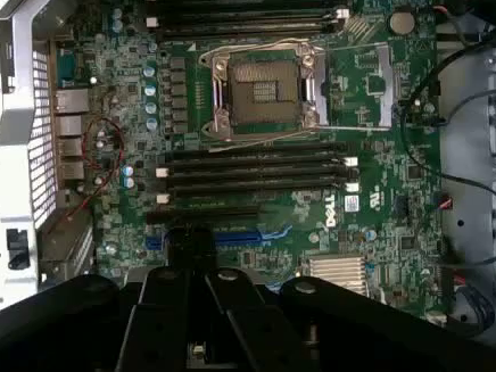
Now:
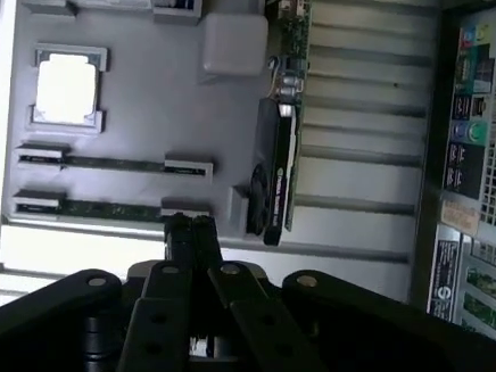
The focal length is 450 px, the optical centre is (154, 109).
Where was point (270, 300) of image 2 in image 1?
on the gripper
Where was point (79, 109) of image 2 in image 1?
out of view
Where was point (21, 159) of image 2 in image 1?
out of view
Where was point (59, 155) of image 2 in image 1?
out of view
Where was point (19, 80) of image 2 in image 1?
out of view
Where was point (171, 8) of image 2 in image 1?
out of view
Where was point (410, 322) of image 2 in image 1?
on the gripper
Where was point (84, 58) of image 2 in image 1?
out of view
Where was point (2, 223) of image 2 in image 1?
out of view
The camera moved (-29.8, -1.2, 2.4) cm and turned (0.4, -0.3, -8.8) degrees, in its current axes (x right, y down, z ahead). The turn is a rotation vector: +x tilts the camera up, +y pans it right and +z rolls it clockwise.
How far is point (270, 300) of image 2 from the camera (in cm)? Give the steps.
Same point in image 1: it moves with the camera, so can't triangulate
Depth by eye ≈ 9.5 cm
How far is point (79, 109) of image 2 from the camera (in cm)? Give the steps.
Same point in image 1: out of view, so can't triangulate
Depth by eye ≈ 33.2 cm
